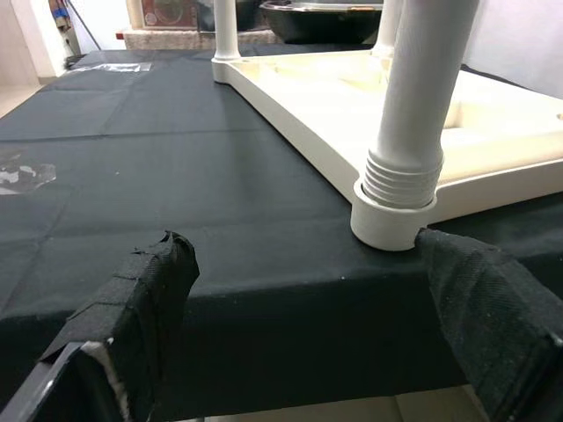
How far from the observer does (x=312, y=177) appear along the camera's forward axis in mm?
354

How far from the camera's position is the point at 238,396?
0.855ft

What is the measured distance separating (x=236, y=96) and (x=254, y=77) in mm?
65

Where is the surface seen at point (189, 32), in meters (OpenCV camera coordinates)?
(-0.315, -0.608, 1.184)

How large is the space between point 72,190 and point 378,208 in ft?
0.909

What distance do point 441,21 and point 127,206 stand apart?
268 millimetres

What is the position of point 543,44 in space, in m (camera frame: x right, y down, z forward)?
(0.467, -0.304, 0.633)

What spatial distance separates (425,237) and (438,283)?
0.014 m

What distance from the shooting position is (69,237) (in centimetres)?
27.3

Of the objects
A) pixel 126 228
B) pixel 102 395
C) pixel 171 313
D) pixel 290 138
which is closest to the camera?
pixel 102 395

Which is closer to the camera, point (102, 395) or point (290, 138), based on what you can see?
point (102, 395)

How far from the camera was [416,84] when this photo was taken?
7.85 inches

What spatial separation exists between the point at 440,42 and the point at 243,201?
194mm

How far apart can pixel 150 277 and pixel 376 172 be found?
0.189m

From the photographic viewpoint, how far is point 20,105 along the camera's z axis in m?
0.532

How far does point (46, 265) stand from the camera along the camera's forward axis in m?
0.247

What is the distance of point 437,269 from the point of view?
0.093 m

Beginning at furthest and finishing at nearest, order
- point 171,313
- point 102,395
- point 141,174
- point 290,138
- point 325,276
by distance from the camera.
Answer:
point 290,138
point 141,174
point 325,276
point 171,313
point 102,395

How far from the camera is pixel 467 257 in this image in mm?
81

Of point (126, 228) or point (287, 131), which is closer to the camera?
point (126, 228)

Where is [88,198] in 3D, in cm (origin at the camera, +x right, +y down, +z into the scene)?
(-17.6, -1.4, 31.9)

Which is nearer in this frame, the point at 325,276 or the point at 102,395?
the point at 102,395

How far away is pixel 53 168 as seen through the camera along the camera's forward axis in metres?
0.367
